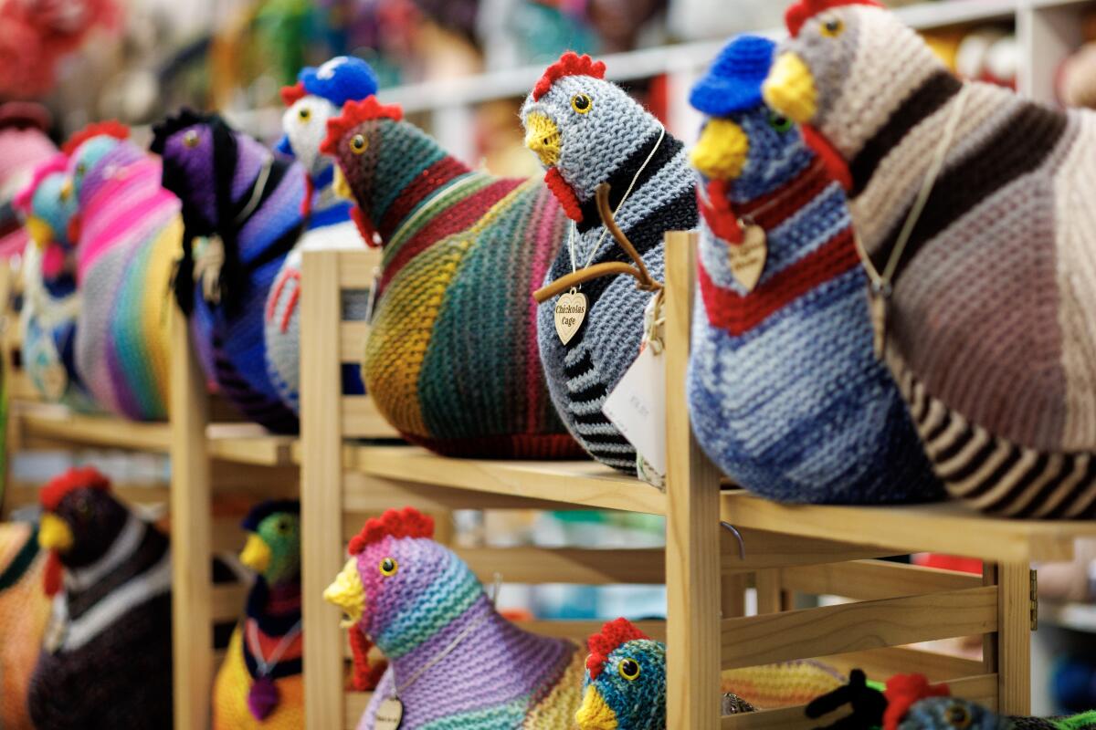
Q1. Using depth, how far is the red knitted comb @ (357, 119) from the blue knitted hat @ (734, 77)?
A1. 0.45 m

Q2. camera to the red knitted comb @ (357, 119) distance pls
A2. 1.48 m

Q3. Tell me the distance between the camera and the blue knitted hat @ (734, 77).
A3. 1.10 m

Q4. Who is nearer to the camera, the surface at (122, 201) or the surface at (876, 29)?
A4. The surface at (876, 29)

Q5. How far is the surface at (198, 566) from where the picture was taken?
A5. 1.91 m

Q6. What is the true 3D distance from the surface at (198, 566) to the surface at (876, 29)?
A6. 1.06 m

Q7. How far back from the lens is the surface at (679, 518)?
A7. 1.21 m

